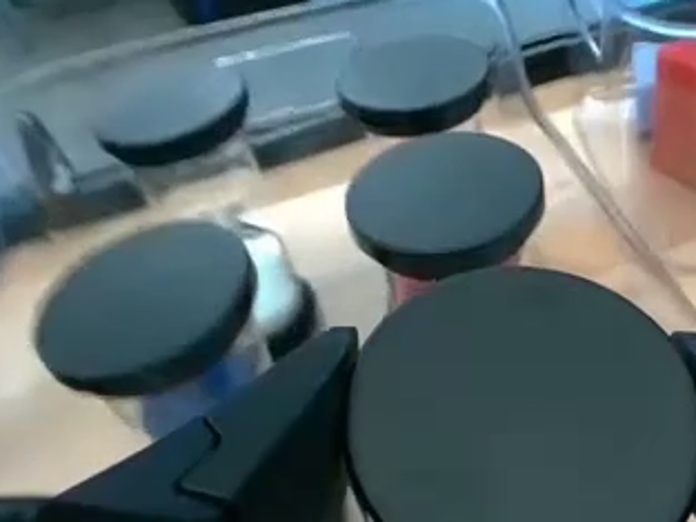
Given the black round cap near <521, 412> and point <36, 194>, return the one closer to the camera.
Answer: The black round cap near <521, 412>.
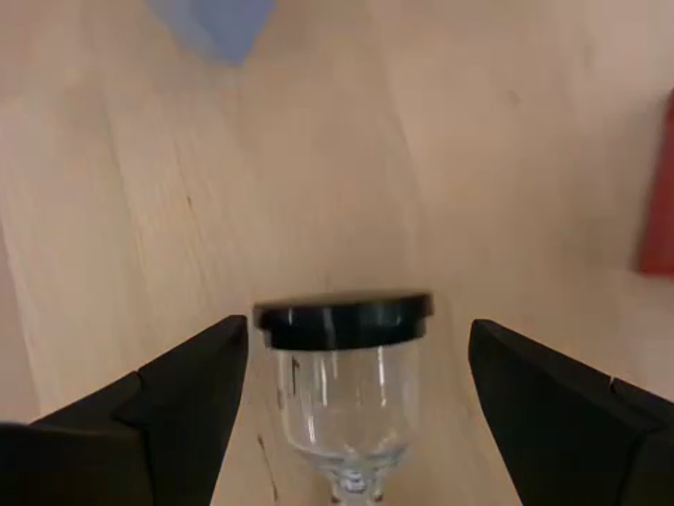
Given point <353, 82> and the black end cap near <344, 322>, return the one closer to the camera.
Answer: The black end cap near <344, 322>.
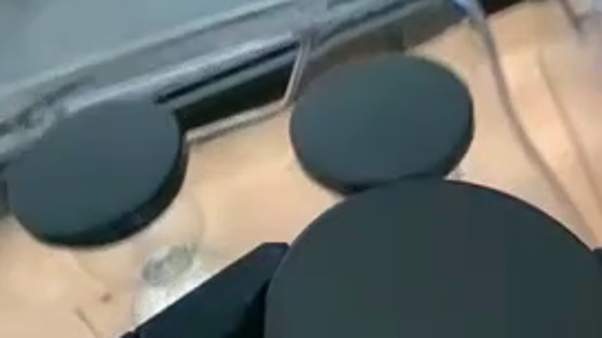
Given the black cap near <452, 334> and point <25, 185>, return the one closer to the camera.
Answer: The black cap near <452, 334>.
